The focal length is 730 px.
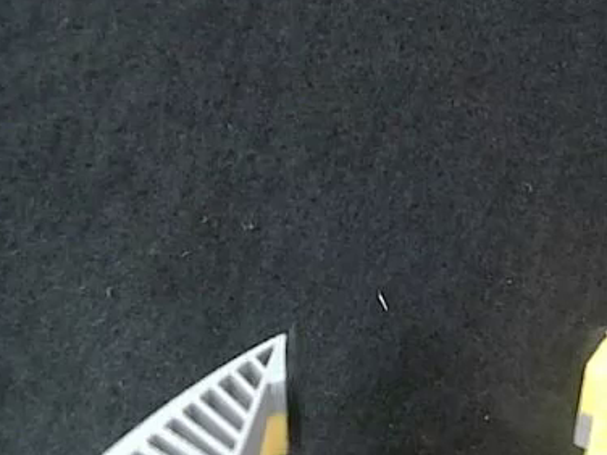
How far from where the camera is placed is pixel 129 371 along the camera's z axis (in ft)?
0.535

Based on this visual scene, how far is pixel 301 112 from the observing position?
0.592ft

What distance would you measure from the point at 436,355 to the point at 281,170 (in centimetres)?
5.7

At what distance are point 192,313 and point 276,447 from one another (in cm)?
5.3

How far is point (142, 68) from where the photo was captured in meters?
0.184

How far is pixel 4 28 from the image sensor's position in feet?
0.615

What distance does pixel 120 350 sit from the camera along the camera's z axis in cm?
16.4

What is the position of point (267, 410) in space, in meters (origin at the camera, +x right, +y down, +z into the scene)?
(-0.006, 0.029, 0.116)

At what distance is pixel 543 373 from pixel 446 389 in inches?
0.88

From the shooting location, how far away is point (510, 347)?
164 millimetres

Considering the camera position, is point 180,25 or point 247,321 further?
point 180,25

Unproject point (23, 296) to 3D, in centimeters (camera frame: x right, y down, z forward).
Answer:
(-6.3, 1.5, 16.8)

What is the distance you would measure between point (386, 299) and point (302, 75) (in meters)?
0.060

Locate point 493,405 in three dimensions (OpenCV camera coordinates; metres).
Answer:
(0.042, 0.039, 0.161)

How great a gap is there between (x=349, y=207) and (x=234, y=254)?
1.15 inches

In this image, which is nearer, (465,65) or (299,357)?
(299,357)

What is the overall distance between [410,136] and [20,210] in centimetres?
9.4

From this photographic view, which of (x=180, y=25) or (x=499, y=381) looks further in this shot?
(x=180, y=25)

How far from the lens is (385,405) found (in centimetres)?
16.1

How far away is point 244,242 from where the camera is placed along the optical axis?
171mm

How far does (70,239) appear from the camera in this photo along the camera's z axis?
6.76 inches
